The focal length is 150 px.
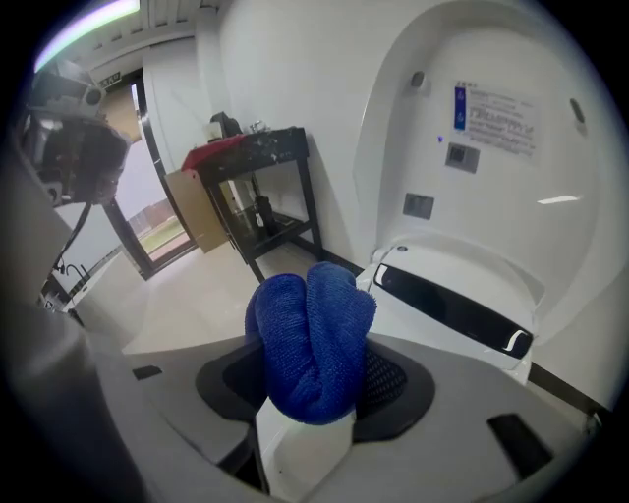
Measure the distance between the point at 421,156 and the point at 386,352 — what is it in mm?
271

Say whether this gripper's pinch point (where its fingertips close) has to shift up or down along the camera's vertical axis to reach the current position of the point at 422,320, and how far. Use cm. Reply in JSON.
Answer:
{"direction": "down", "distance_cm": 5.5}

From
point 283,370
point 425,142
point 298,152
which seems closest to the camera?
point 283,370

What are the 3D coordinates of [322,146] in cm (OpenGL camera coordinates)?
(3.3, 47.2, -59.4)

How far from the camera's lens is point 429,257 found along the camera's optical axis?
0.753 ft

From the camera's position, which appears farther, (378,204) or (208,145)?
(208,145)

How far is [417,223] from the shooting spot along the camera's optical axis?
0.24 meters

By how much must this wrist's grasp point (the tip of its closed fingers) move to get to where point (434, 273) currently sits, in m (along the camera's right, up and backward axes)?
(0.205, 0.015, -0.100)

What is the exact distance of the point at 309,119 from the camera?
539 mm

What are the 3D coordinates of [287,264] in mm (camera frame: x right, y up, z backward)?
(-249, -126, -1298)

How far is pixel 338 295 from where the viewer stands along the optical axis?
9.0 centimetres

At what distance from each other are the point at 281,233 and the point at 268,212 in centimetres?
16.0

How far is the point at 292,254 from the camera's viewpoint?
138.2 centimetres

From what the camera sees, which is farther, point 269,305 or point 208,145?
point 208,145

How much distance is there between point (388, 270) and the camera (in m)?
0.26

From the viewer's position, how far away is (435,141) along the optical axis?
158 millimetres

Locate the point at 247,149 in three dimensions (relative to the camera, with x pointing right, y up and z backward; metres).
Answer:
(-0.275, 0.407, -0.500)

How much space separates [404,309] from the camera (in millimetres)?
210

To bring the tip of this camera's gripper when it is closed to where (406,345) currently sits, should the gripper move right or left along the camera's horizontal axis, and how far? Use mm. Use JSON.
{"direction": "right", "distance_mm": 53}

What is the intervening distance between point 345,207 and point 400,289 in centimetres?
56.8

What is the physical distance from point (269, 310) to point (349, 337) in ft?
0.16

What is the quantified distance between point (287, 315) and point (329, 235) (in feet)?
2.90

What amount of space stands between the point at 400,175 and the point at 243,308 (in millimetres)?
1249

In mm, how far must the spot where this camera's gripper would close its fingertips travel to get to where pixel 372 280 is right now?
200

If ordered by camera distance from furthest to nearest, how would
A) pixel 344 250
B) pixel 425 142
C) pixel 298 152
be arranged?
pixel 344 250
pixel 298 152
pixel 425 142

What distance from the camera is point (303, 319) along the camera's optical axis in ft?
0.26
